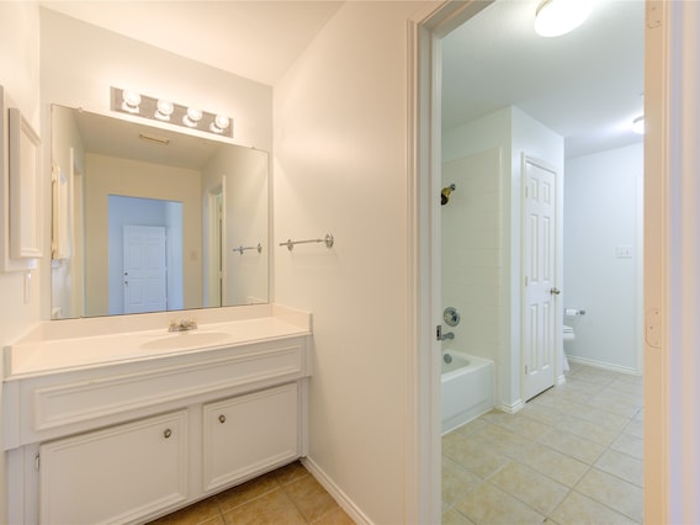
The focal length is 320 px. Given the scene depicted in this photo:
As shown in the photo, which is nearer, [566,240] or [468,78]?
[468,78]

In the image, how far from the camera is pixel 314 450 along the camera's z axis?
179cm

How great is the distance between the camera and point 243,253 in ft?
7.03

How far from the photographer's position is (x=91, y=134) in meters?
1.70

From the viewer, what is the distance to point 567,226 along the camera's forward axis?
383cm

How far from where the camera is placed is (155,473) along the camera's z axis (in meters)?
1.43

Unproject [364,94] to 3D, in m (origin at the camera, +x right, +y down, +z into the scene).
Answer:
(0.06, -0.76, 1.44)

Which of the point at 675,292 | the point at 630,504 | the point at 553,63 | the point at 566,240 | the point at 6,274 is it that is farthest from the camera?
the point at 566,240

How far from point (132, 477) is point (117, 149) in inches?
65.1

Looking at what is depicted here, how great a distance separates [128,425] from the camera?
4.47ft

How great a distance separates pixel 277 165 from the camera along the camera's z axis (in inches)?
85.3

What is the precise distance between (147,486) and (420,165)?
1.79m

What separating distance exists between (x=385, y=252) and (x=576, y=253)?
136 inches

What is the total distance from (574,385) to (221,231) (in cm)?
338

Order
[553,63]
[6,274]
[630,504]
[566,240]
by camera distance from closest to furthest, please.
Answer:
[6,274] < [630,504] < [553,63] < [566,240]

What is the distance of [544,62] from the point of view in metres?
1.96

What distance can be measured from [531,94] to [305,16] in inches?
66.7

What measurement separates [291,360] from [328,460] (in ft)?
1.79

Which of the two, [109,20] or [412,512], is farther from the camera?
[109,20]

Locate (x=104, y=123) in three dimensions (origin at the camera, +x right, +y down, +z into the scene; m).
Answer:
(-1.33, -0.75, 1.72)

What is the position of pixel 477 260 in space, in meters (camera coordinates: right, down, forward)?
(1.07, -0.02, 2.71)

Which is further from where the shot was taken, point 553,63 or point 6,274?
point 553,63

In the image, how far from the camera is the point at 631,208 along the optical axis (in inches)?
131
